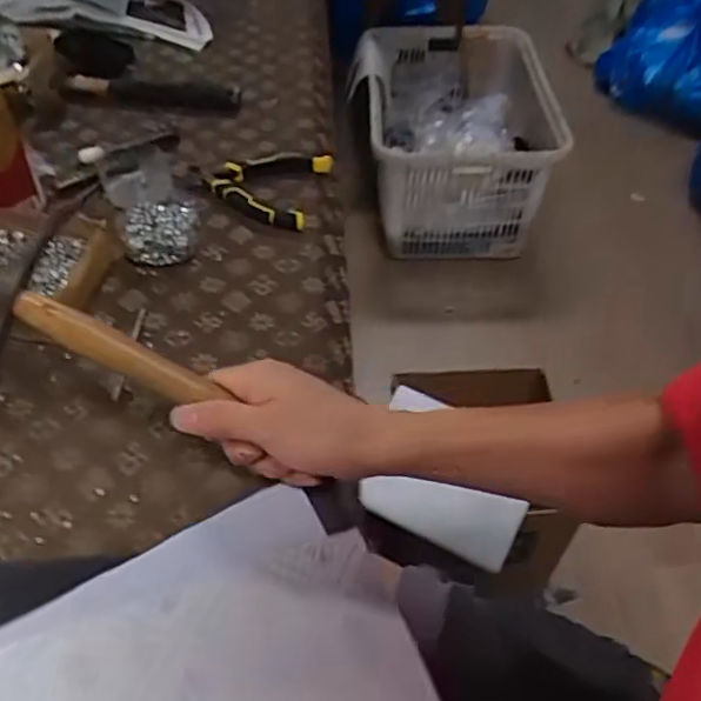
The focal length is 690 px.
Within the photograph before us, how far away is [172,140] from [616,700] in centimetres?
70.0

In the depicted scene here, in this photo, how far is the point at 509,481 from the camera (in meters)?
0.46

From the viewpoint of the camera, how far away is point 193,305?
23.81 inches

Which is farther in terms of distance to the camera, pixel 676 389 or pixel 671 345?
pixel 671 345

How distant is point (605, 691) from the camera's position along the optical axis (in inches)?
21.48

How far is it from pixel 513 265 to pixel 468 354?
26.2 centimetres

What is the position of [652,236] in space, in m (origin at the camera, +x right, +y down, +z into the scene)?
(0.881, -0.332, 2.008)

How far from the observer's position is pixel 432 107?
6.487ft

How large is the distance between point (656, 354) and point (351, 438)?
6.143 feet

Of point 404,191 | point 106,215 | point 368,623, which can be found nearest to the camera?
point 368,623

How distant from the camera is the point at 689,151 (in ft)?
6.67

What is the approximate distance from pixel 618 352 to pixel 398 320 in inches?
30.40

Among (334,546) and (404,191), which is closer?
(334,546)

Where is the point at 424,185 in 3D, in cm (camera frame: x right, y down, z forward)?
(17.6, -39.6, 164.6)

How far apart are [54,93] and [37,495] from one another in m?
0.49

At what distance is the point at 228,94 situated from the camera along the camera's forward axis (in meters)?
0.86

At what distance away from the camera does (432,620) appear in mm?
565

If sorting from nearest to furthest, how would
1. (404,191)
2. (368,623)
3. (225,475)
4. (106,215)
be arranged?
(368,623)
(225,475)
(106,215)
(404,191)

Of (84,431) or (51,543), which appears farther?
(84,431)

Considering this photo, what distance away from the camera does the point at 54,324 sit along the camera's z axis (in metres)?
0.43

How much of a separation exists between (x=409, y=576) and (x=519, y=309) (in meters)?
1.34

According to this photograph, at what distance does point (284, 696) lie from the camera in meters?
0.39

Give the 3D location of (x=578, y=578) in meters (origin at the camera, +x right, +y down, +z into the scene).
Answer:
(0.394, 0.394, 1.189)
